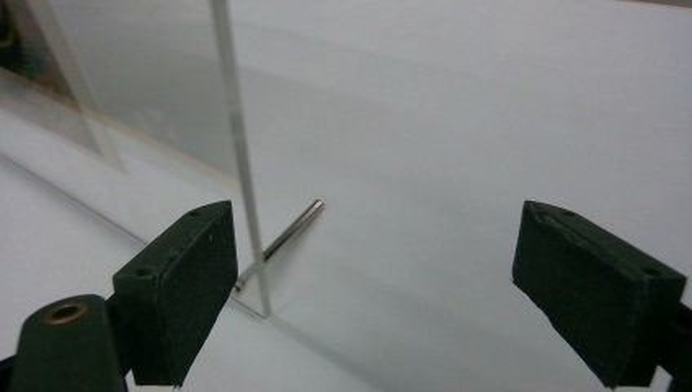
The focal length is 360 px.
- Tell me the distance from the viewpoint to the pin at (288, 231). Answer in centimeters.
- Approximately 19.1 cm.
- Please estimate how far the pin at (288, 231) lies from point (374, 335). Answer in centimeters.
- Approximately 7.1 cm.
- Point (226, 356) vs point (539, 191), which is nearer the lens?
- Point (226, 356).
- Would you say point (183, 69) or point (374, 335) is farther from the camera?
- Point (183, 69).
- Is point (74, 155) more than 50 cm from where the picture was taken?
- No.
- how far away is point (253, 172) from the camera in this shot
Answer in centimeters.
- Approximately 22.2 cm.
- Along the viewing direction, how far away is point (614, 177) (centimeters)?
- Approximately 20.5 cm.
